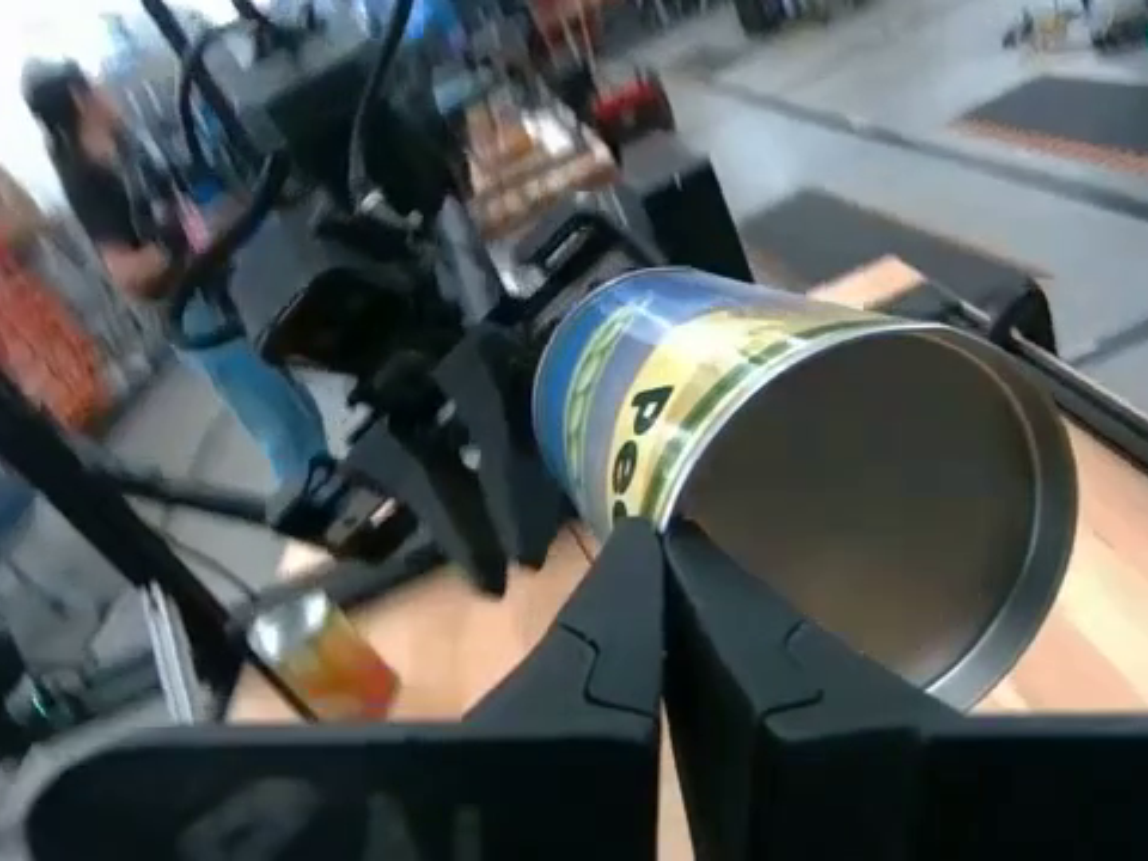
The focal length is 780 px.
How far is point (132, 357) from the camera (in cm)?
363.7
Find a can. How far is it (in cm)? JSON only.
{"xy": [831, 429], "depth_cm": 12.1}
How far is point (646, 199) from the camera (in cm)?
210.2
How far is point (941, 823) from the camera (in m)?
0.037
